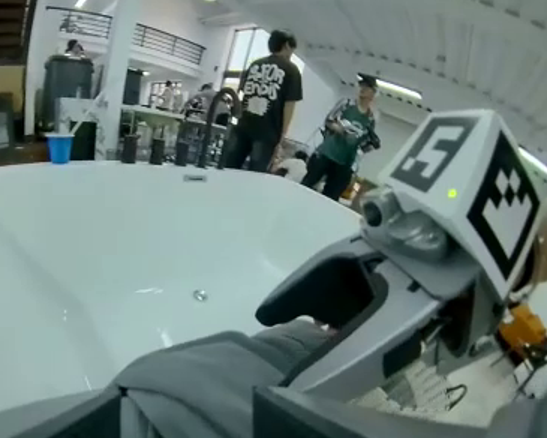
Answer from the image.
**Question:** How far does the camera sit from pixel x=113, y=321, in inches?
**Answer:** 20 in from the camera.

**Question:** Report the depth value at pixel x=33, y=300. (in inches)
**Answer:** Roughly 12 in from the viewpoint.

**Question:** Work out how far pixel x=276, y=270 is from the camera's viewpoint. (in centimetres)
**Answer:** 126 cm, roughly.

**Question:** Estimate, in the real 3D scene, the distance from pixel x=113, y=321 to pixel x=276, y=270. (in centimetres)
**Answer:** About 89 cm, straight-line.

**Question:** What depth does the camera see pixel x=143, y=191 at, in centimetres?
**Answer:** Around 64 cm.

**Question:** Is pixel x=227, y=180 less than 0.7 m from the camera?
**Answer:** no

